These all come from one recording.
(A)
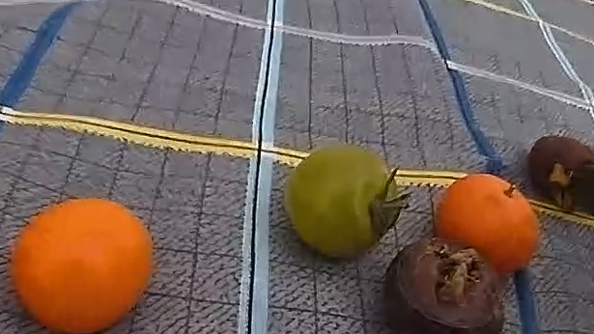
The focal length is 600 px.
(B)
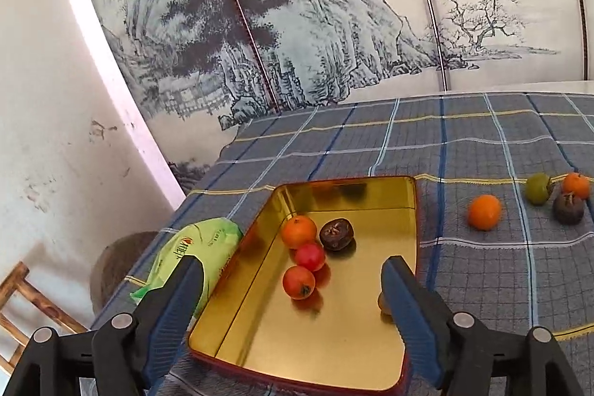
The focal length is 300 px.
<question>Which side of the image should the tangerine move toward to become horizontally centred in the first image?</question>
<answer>right</answer>
